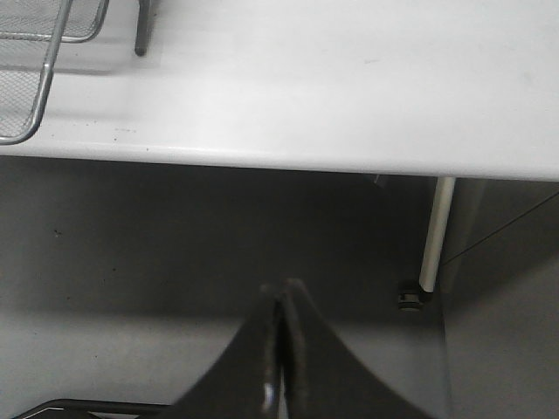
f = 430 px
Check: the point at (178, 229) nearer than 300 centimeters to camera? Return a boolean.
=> True
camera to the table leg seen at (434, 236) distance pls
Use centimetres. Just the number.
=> 97.9
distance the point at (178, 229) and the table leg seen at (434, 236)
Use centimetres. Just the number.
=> 66.4
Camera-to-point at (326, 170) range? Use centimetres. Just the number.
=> 42.1
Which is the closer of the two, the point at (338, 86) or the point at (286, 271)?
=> point at (338, 86)
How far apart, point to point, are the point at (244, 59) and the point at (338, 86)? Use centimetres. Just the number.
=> 10.4
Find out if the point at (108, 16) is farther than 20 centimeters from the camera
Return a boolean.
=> True
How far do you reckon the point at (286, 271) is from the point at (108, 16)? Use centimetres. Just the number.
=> 80.5
